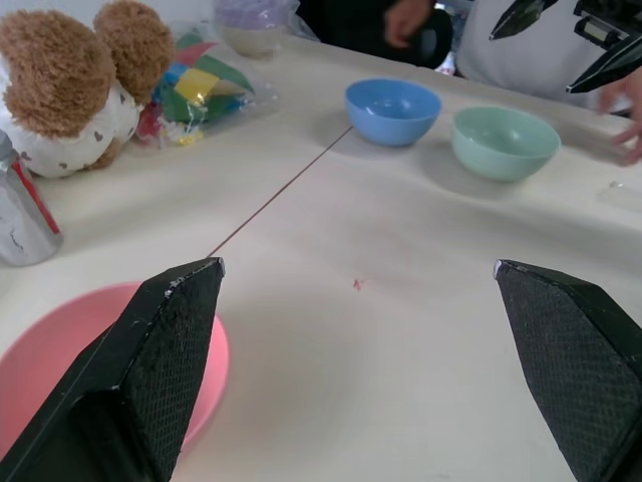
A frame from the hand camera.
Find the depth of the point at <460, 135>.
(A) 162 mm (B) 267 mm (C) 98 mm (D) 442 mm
D
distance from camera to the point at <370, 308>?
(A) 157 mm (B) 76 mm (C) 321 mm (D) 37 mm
C
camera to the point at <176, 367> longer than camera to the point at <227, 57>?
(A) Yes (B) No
B
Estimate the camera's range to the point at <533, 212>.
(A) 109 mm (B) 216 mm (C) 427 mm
C
